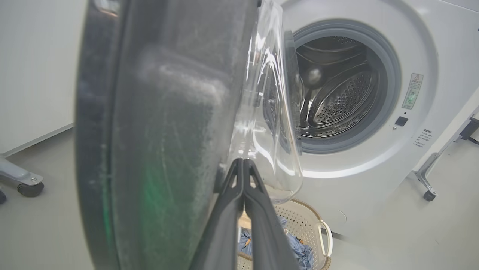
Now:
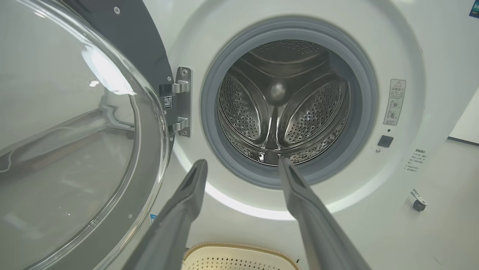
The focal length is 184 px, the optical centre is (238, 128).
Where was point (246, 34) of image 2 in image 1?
[306, 30]
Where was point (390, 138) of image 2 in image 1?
[405, 119]
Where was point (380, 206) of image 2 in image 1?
[390, 173]
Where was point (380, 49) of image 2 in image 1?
[406, 49]
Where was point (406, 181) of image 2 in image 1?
[413, 154]
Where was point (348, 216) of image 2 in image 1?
[363, 179]
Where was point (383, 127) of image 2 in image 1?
[401, 110]
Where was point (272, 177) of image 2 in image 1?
[306, 141]
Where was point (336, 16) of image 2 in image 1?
[375, 22]
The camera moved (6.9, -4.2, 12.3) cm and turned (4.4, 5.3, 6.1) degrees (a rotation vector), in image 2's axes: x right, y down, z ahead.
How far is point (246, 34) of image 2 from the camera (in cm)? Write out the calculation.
In image 1: (306, 30)
Lens distortion: small
Corrected for the turn = (306, 30) rotated by (-4.4, -5.3, -6.1) degrees = (276, 44)
Shift in x = 276 - 246 = 30 px
Pixels from centre = 276 - 238 = 38 px
Depth = (focal length × move right - pixels from centre × move ahead) / shift = (184 × 6.9 - 38 × 12.3) / 30 = (1269.6 - 467.4) / 30 = 802.2 / 30 = 26.7 cm
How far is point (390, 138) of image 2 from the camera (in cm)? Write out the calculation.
In image 1: (405, 119)
Lens distortion: too large to triangulate
Estimated depth ≈ 31.4 cm
